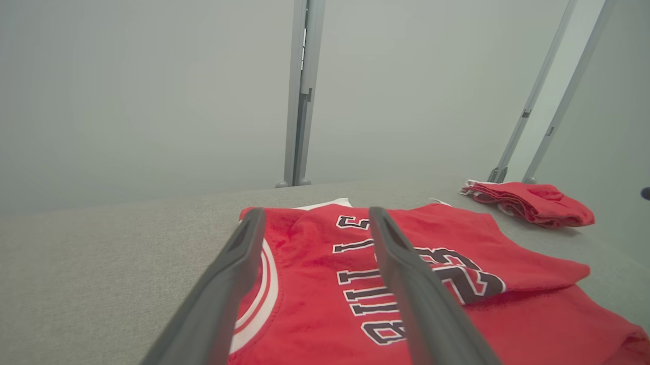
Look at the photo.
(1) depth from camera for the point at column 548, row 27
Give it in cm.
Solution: Maybe 88.9 centimetres.
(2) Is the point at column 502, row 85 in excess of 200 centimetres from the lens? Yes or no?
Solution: no
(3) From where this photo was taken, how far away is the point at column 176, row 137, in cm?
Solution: Around 57.7 centimetres.
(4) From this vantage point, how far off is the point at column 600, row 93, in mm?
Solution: Estimated at 830 millimetres.
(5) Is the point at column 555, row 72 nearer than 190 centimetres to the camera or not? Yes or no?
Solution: yes
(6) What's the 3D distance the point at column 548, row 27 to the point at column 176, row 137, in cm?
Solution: 125.0 centimetres
